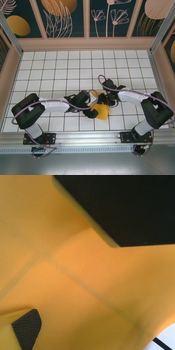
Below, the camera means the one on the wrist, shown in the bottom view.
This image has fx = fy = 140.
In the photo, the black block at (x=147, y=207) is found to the right of the gripper.
